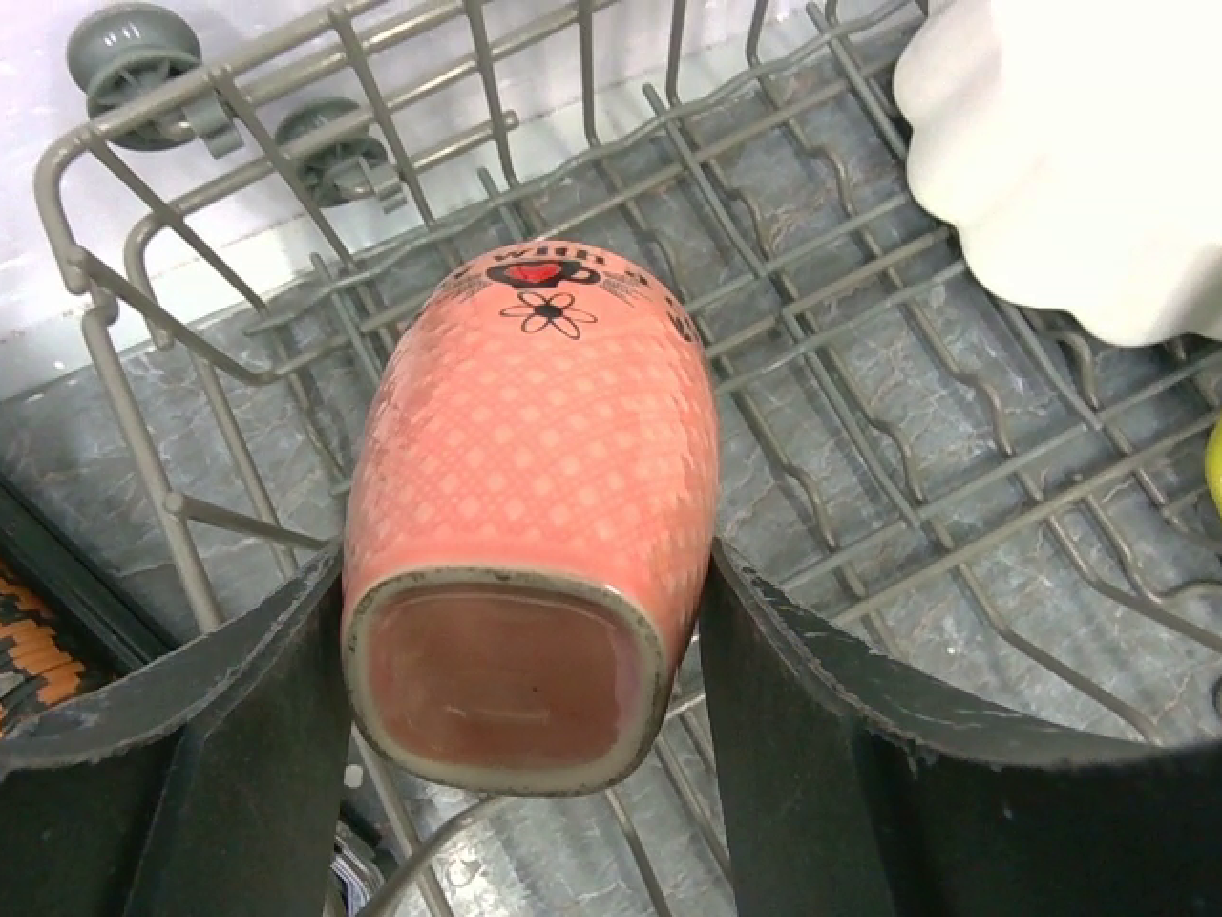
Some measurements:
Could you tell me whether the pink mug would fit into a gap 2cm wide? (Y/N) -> N
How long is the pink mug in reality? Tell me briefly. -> My estimate is 8.9cm.
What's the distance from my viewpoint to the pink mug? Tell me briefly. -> About 11.0cm.
